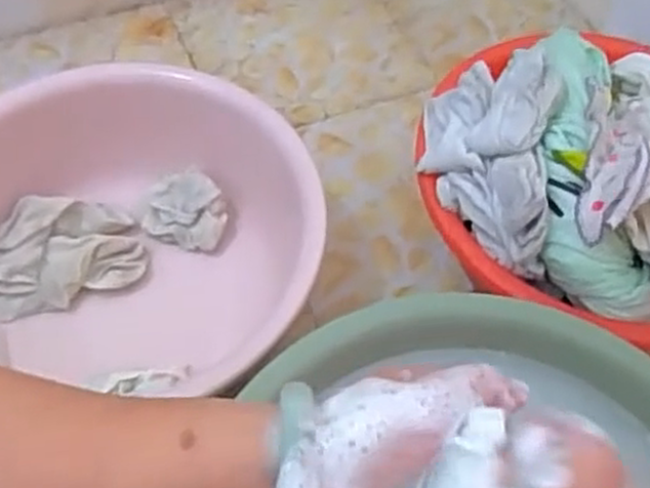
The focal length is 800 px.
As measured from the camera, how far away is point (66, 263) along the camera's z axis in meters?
0.87

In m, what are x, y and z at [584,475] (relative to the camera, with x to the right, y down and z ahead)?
(0.103, 0.090, 0.319)

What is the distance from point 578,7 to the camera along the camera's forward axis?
1.12 m

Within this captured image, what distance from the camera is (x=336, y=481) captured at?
13.22 inches

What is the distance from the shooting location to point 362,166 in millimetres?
986

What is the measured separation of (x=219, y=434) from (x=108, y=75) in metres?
0.60

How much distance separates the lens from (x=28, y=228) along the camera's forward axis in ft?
2.83

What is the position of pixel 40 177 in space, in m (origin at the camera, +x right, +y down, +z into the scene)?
(-0.300, -0.072, 0.860)

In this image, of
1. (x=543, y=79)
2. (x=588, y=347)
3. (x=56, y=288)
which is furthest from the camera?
(x=56, y=288)

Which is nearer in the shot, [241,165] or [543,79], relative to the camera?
[543,79]

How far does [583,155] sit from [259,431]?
0.50m

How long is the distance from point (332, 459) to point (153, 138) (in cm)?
59.9

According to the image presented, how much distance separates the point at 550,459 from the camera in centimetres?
33.1

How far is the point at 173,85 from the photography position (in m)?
0.84

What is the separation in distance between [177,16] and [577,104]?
1.988ft

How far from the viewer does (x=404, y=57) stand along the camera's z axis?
1064 millimetres

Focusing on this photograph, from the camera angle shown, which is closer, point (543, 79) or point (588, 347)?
point (588, 347)

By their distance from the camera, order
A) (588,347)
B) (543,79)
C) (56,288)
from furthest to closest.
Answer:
(56,288), (543,79), (588,347)

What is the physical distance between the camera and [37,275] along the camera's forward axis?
86.0 centimetres

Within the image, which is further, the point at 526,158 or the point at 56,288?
the point at 56,288

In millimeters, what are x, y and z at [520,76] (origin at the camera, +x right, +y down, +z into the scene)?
(194, -167, 773)

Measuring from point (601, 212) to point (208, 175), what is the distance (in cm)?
42.7

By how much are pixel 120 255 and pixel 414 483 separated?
592 millimetres
